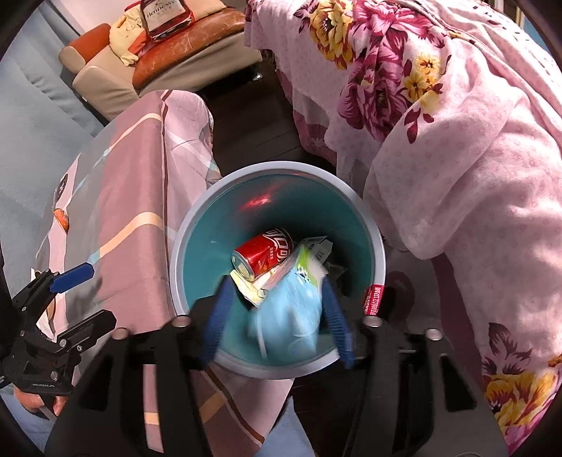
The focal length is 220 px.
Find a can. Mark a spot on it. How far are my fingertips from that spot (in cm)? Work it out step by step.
Where the fingertips would meet: pixel (279, 286), depth ≈ 12.9 cm
Can: pixel (270, 248), depth ≈ 33.9 cm
Ahead = object depth − fingertip depth = 33.9 − 12.9 = 21.0 cm
Right of the fingertips ≈ -1.3 cm
Down from the fingertips ≈ -0.3 cm
Total distance = √(ahead² + right² + down²) = √(21.0² + (-1.3)² + (-0.3)²) = 21.0 cm
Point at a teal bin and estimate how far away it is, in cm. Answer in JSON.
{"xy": [297, 197], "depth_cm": 28.2}
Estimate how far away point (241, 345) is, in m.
0.228
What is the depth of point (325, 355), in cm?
16.6
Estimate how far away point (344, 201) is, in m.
0.217
